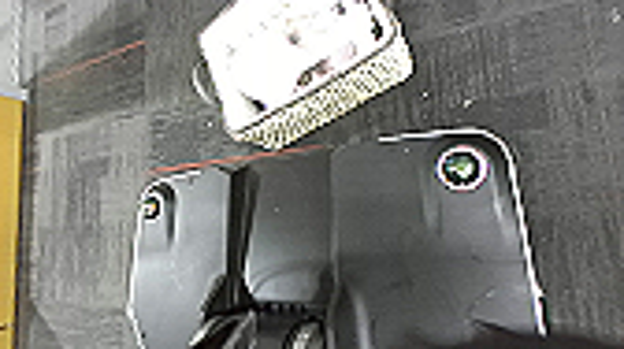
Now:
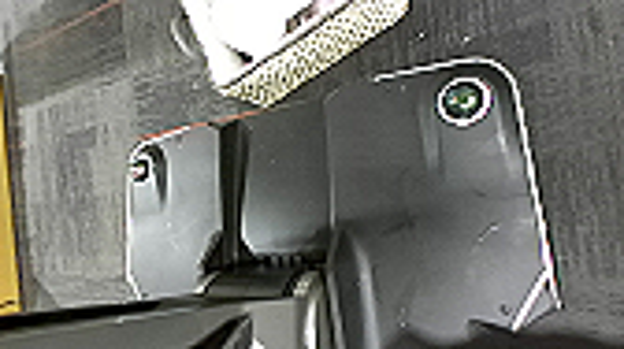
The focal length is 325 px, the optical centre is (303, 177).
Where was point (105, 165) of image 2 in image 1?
[116, 194]
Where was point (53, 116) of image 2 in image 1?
[70, 144]
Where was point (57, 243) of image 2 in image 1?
[59, 268]
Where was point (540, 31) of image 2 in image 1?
[537, 98]
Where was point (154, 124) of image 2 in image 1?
[166, 158]
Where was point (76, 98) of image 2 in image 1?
[93, 128]
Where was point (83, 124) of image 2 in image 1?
[98, 153]
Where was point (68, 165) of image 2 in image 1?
[79, 192]
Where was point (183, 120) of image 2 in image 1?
[195, 157]
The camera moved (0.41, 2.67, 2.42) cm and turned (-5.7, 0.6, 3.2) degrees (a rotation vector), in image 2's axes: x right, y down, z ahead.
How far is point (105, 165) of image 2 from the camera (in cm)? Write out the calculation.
In image 1: (116, 194)
Lens distortion: small
Corrected for the turn = (116, 194) rotated by (5.7, -0.6, -3.2) degrees = (112, 172)
Disparity in x = 112 - 105 = 7 px, too small to triangulate
Depth ≈ 106.8 cm
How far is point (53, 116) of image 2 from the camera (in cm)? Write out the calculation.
In image 1: (70, 144)
Lens distortion: small
Corrected for the turn = (70, 144) rotated by (5.7, -0.6, -3.2) degrees = (59, 124)
Disparity in y = 124 - 116 = 8 px, too small to triangulate
Depth ≈ 117.7 cm
